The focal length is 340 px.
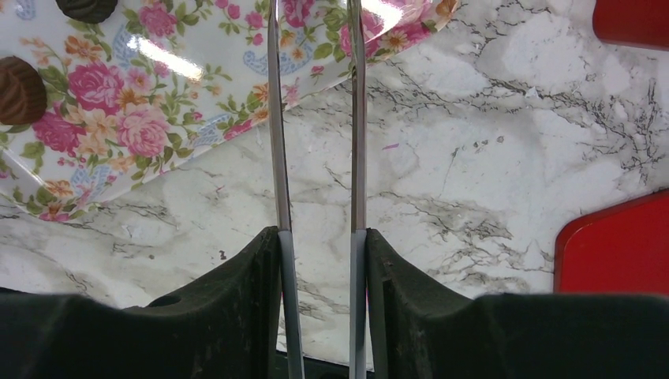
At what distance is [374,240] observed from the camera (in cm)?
12.4

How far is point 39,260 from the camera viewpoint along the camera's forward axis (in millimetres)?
252

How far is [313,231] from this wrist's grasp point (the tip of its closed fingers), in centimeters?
12.5

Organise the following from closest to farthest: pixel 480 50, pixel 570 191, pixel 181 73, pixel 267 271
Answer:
pixel 267 271 < pixel 181 73 < pixel 480 50 < pixel 570 191

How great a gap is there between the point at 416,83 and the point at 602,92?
143 millimetres

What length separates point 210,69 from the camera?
0.658 ft

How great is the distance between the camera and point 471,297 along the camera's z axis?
33.7cm

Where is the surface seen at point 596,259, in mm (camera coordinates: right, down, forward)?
(250, 66, 327)

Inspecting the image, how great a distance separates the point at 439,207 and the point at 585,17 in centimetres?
15.9

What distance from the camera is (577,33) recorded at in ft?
0.731

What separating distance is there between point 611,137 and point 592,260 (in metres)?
0.128

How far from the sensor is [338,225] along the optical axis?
27.2cm

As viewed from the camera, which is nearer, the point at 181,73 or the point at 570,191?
the point at 181,73

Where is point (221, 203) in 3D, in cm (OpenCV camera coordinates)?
(-8.4, 0.9, 24.9)

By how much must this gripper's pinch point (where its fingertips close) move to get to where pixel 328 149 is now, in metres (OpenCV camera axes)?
(0.000, -0.048, 0.090)

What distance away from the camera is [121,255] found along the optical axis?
259 mm

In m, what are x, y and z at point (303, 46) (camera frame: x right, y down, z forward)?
(-0.020, -0.086, 0.201)

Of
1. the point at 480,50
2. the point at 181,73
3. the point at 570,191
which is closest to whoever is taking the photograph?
the point at 181,73

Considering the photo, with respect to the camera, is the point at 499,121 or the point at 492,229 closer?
the point at 499,121

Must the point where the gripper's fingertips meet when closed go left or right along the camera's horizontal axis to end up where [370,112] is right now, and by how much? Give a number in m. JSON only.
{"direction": "right", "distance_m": 0.028}

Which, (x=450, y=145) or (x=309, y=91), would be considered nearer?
(x=309, y=91)

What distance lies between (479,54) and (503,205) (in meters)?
0.129

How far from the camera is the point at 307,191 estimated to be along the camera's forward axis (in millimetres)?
254

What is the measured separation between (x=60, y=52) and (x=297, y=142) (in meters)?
0.141

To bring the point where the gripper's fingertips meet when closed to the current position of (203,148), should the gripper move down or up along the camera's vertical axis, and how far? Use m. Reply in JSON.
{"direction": "up", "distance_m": 0.046}

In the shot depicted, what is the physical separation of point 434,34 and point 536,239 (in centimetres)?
21.1

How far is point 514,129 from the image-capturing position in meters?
0.252
